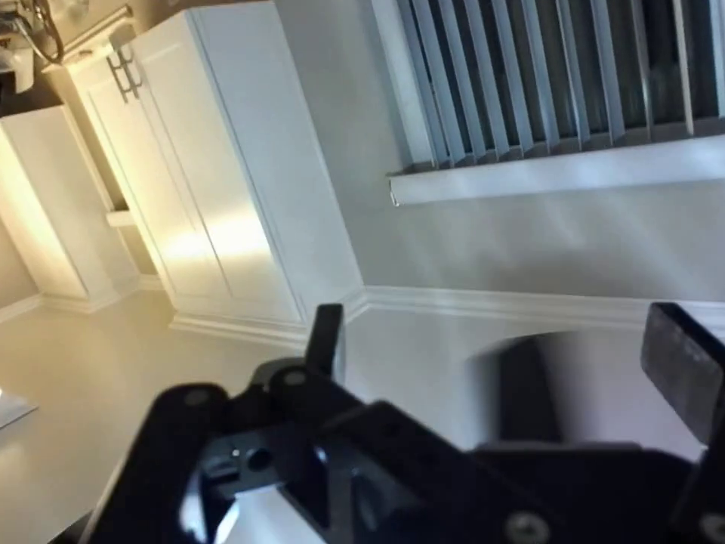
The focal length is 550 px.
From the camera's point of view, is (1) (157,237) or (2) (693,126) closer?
(2) (693,126)

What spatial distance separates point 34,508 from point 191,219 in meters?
1.069

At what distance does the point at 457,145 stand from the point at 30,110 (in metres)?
2.517

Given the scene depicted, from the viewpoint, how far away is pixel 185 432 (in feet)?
0.330

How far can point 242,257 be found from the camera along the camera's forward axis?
2.054 meters

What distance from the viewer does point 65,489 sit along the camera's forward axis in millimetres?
1568

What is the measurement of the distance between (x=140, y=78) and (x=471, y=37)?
1152 millimetres

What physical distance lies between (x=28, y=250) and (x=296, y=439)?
157.74 inches

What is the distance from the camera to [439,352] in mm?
1690

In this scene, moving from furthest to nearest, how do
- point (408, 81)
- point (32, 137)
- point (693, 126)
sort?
point (32, 137) → point (408, 81) → point (693, 126)

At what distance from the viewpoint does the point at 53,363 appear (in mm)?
2614

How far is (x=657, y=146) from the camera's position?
130.1 centimetres

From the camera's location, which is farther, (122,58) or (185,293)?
(185,293)

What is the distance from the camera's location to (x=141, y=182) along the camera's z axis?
2278 mm

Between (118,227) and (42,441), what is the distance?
1.726 meters

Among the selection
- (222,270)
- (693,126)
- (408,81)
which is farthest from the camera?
(222,270)

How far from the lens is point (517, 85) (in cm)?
152.0

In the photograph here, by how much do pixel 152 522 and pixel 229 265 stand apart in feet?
6.937

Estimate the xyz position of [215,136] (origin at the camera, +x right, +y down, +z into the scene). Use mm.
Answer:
(-477, -443, 1841)

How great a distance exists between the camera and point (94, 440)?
178.5 cm

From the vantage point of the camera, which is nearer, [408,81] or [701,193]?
[701,193]

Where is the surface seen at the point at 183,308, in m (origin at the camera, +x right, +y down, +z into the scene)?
(-0.800, 0.165, 2.545)

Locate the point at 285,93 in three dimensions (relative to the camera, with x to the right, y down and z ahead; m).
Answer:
(-0.263, -0.614, 1.923)
